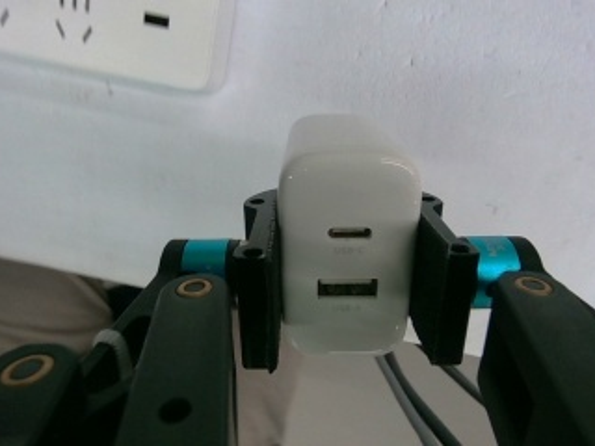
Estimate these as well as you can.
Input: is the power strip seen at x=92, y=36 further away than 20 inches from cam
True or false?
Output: false
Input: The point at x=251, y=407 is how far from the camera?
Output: 17.2 inches
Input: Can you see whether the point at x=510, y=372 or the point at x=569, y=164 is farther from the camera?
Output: the point at x=569, y=164
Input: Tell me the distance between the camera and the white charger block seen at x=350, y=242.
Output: 3.7 inches
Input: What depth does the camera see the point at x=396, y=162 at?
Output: 3.5 inches
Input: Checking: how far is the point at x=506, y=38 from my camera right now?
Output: 8.3 inches
